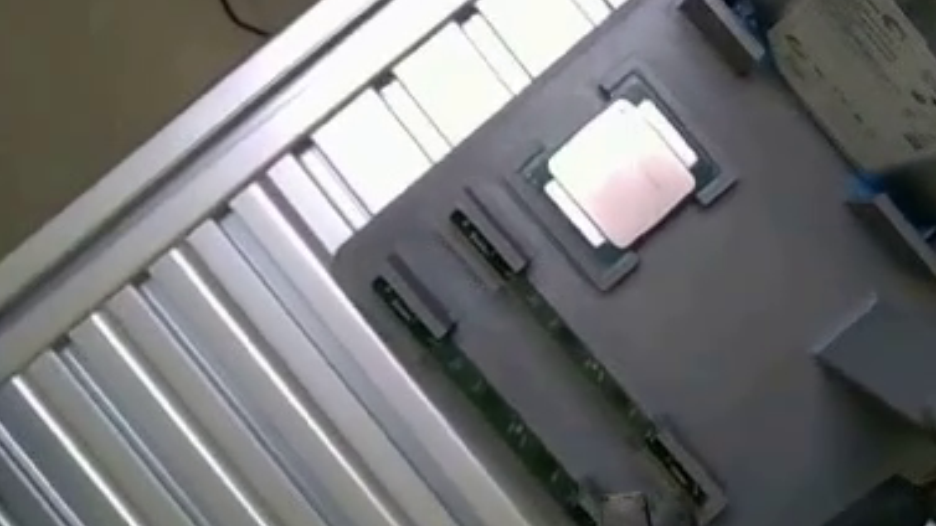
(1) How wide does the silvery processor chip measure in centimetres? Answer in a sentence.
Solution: The width across the silvery processor chip works out to 4.9 centimetres.
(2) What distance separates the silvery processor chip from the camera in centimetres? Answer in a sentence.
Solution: The depth of the silvery processor chip is 34.5 centimetres.
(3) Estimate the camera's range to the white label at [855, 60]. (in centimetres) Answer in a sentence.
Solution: The depth of the white label at [855, 60] is 27.9 centimetres.
